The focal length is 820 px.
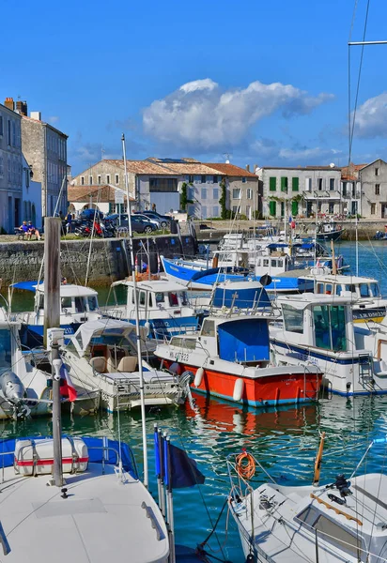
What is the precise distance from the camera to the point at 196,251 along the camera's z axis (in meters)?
61.2

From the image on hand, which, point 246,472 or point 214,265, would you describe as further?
point 214,265

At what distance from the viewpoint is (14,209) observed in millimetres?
56594

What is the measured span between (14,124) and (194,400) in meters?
40.9

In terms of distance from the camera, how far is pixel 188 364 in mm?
20734

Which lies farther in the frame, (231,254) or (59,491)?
(231,254)

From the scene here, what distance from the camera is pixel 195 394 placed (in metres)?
20.2

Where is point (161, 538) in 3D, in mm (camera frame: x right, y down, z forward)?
(-312, 2473, 7875)

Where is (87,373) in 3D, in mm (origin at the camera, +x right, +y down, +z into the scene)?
(-2468, 2161, 19109)

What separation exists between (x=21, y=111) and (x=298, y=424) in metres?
57.9

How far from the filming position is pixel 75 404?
1845cm

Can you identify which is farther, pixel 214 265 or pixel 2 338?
pixel 214 265

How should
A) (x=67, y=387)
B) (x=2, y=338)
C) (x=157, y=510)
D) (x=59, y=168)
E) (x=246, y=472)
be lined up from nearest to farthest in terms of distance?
(x=157, y=510), (x=67, y=387), (x=246, y=472), (x=2, y=338), (x=59, y=168)

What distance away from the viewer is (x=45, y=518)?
822 centimetres

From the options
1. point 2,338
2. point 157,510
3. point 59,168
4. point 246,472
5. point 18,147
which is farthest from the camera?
point 59,168

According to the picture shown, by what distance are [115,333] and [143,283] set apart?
6.75 m

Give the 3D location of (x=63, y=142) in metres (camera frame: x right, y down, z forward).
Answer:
(-12.02, -12.88, 75.56)

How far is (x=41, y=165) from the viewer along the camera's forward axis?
67.2 m

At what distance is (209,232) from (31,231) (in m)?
31.3

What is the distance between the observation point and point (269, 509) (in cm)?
1015

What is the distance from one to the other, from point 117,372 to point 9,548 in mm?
11603

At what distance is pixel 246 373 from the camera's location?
1900 centimetres

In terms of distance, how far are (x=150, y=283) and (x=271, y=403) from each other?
8604 mm
